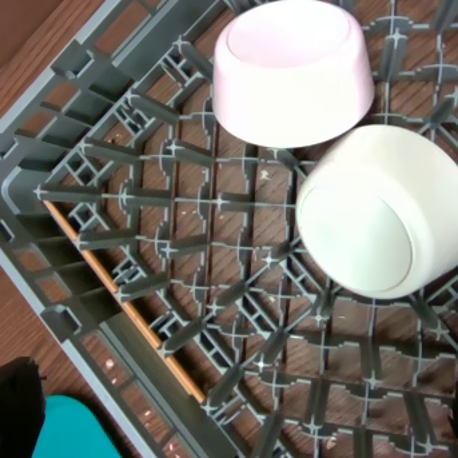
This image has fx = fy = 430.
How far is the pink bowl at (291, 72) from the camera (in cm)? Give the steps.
Physical span ≈ 10.2 cm
Edges: (214, 73), (370, 73)
Span in the image = 370 - 214 = 156 px
Depth = focal length · physical span / span in the image = 430 · 10.2 / 156 = 28.1 cm
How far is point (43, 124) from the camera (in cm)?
36.9
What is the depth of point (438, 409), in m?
0.358
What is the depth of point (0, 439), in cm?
8.1
